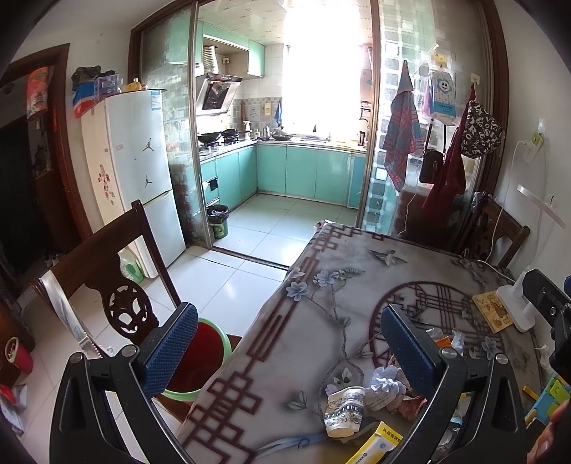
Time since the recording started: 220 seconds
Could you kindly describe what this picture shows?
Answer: The picture shows a dining area with a cluttered, floral-patterned table and carved wooden chairs, a white refrigerator, and a bright kitchen with teal cabinets beyond an open doorway, with dark gripper jaws in the foreground.
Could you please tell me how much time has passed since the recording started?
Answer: 220 seconds have passed since the recording started.
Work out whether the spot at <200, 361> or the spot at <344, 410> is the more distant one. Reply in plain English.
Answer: That would be the spot at <200, 361>.
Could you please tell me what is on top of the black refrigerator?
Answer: The refrigerator is actually white, and it has some containers and other items on top of it.
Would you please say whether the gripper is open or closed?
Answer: The gripper is open, with its dark jaws spread apart.
